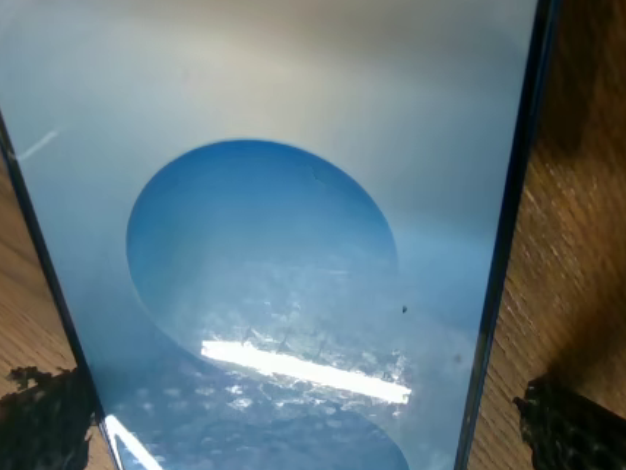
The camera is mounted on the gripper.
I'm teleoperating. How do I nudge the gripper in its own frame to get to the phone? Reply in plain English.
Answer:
The arm brings its fingertips to the phone by translating the gripper 0.7 centimeters to the left, 5.7 centimeters up and 0.4 centimeters back.
